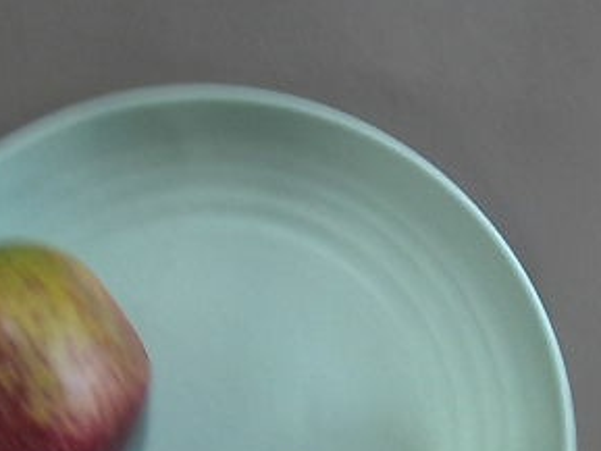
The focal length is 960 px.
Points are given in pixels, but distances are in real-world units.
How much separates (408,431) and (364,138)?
0.10 meters

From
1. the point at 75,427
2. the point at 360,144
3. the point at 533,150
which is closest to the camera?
the point at 75,427

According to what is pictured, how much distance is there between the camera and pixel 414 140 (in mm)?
327

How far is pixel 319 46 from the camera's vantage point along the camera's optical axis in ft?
1.09

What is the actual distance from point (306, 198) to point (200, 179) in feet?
0.12

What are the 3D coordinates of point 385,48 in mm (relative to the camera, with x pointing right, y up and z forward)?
(29, 60, 331)

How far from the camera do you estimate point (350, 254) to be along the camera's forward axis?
315 mm

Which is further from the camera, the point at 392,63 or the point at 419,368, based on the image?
the point at 392,63

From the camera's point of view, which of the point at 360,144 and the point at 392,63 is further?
the point at 392,63

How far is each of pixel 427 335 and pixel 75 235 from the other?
4.69 inches

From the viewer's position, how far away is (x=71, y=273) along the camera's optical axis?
279 mm

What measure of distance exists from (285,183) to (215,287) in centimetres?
4.1

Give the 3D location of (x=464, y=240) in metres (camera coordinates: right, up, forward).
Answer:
(0.051, -0.005, 0.299)

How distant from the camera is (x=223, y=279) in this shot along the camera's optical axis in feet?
1.04

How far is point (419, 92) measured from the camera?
1.078 ft

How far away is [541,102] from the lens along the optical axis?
32.7 centimetres

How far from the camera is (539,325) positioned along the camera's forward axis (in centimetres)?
29.0

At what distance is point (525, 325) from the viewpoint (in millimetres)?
294

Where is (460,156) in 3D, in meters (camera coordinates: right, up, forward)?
(0.054, 0.023, 0.325)

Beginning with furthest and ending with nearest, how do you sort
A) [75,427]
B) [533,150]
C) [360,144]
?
1. [533,150]
2. [360,144]
3. [75,427]

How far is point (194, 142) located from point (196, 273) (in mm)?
42

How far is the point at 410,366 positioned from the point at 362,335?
19 mm
